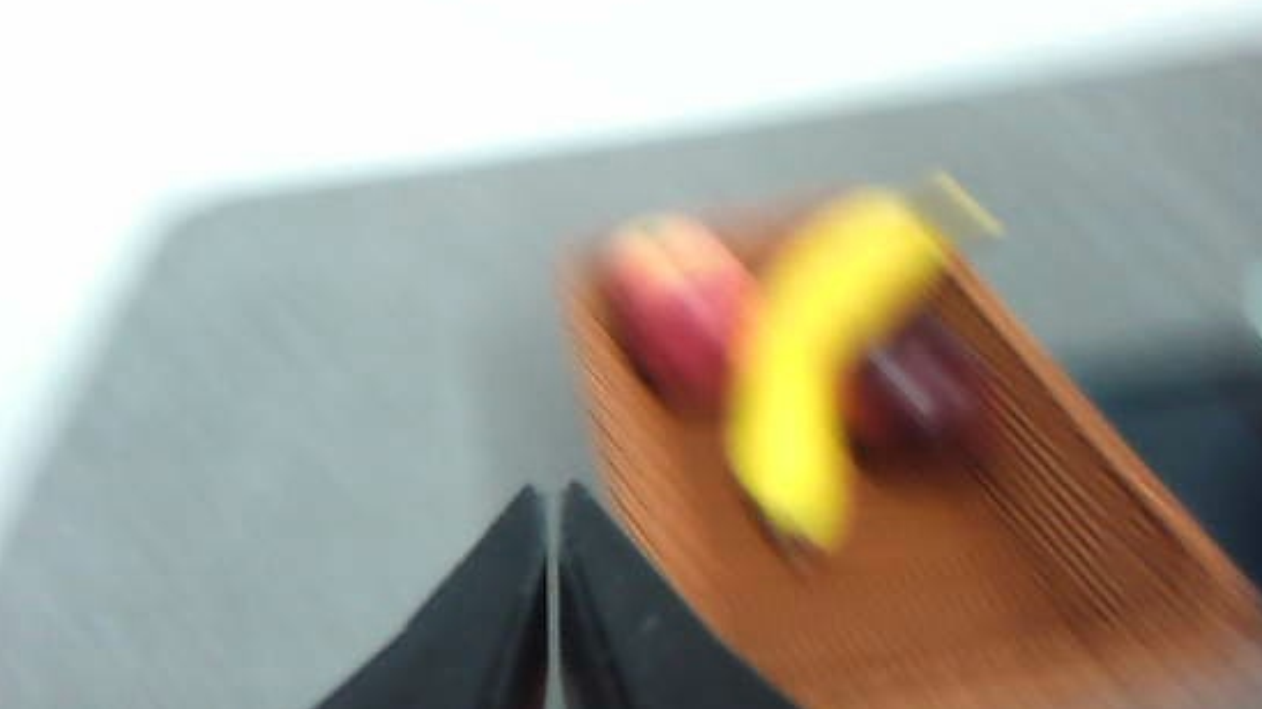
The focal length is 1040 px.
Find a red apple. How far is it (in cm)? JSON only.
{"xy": [682, 295], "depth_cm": 49.4}
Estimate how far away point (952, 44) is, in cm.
83.3
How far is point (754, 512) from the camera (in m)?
0.434
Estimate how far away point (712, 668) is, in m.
0.082
